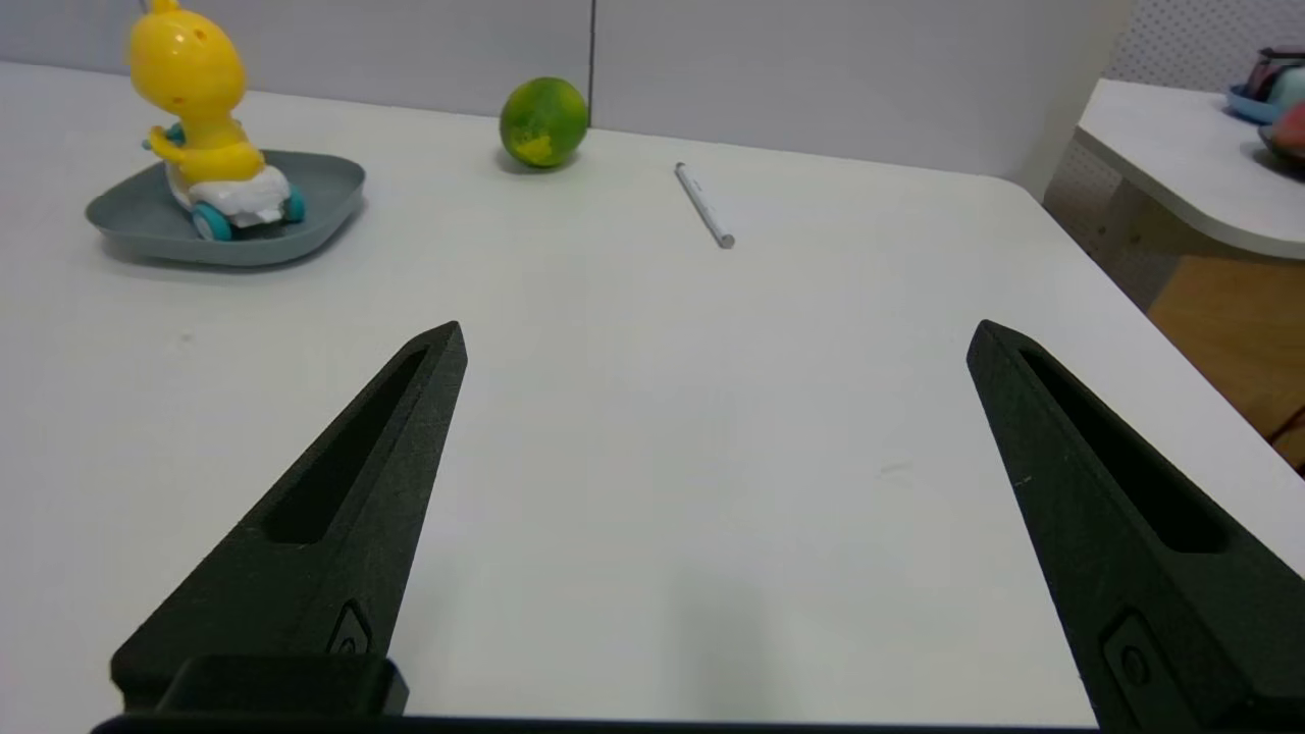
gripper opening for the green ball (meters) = 0.061
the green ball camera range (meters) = 0.492
